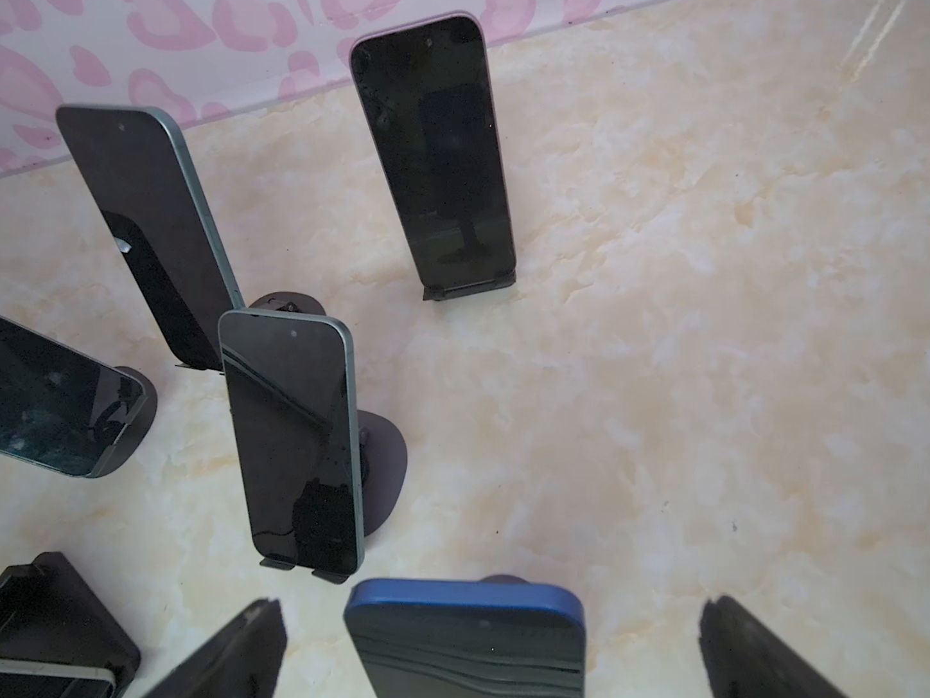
Operator: Hey, the gripper's getting a bit close to the stand located at 130,438 — which way should it scoot sideways to back off?
Robot: Right.
Operator: To move toward the blue-edged phone located at 473,653, should the gripper go up or down in the image?
Robot: Down.
Operator: Depth from the camera, the blue-edged phone located at 473,653 as reference: is the stand located at 130,438 closer or farther?
Robot: Farther.
